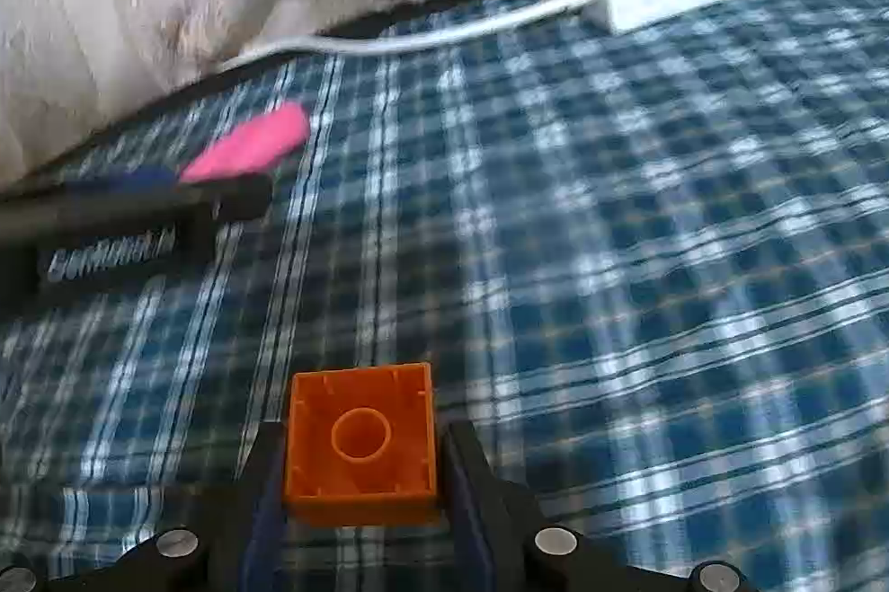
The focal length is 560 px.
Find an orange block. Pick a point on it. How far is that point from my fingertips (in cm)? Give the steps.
Where the fingertips would meet: at (376, 445), depth ~ 12.9 cm
Orange block: at (360, 429), depth ~ 11.1 cm
Ahead = object depth - fingertip depth = 11.1 - 12.9 = -1.8 cm
Right of the fingertips ~ -0.4 cm
Down from the fingertips ~ -0.8 cm
Distance = sqrt(ahead**2 + right**2 + down**2) = sqrt((-1.8)**2 + (-0.4)**2 + (-0.8)**2) = 2.0 cm
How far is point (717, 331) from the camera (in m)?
0.137
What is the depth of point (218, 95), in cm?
39.2
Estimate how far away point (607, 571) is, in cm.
6.6
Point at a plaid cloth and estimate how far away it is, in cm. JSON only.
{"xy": [734, 275], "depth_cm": 14.6}
